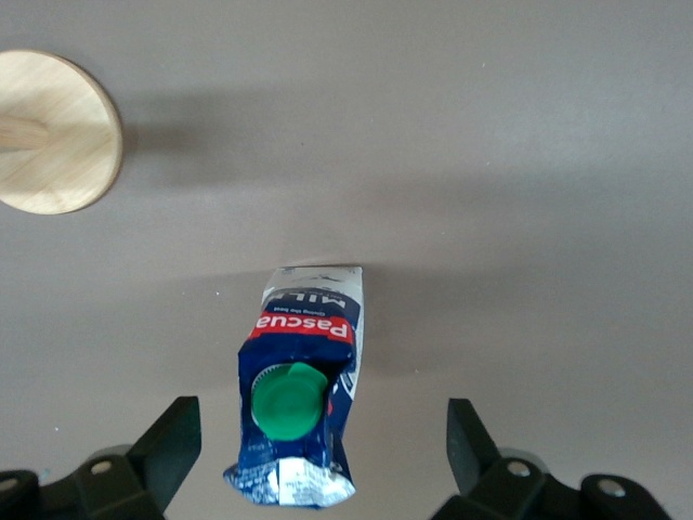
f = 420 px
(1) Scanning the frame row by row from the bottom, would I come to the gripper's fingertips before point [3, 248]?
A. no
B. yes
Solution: B
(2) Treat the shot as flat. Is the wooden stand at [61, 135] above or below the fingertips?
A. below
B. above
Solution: B
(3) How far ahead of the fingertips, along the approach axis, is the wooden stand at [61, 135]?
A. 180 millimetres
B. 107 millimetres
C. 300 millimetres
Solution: A
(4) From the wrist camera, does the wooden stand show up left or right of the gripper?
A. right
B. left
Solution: B
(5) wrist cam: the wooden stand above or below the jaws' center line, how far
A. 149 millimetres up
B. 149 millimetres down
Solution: A
